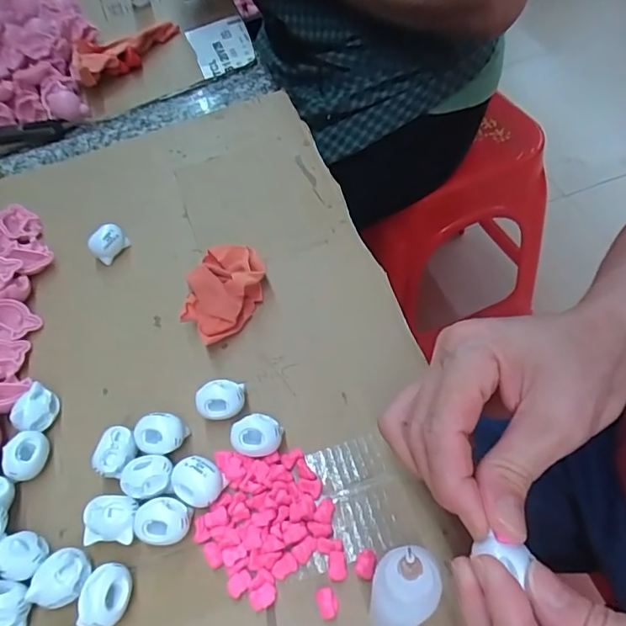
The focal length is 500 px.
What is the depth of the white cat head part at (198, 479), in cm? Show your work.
Endpoints: (178, 462), (215, 500)
Real span ≈ 2.7 cm
Span in the image = √((215 - 178)² + (500 - 462)²) = 53 px
Depth = focal length × real span / span in the image = 500 × 2.7 / 53 = 25.5 cm
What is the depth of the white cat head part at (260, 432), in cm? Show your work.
Endpoints: (230, 435), (283, 435)
Real span ≈ 2.7 cm
Span in the image = 283 - 230 = 53 px
Depth = focal length × real span / span in the image = 500 × 2.7 / 53 = 25.5 cm
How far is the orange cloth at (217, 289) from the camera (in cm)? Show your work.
Endpoints: (218, 245), (217, 343)
Real span ≈ 6.0 cm
Span in the image = √((218 - 217)² + (343 - 245)²) = 98 px
Depth = focal length × real span / span in the image = 500 × 6.0 / 98 = 30.6 cm
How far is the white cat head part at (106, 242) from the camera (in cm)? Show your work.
Endpoints: (94, 256), (121, 229)
Real span ≈ 2.7 cm
Span in the image = √((121 - 94)² + (256 - 229)²) = 38 px
Depth = focal length × real span / span in the image = 500 × 2.7 / 38 = 35.5 cm
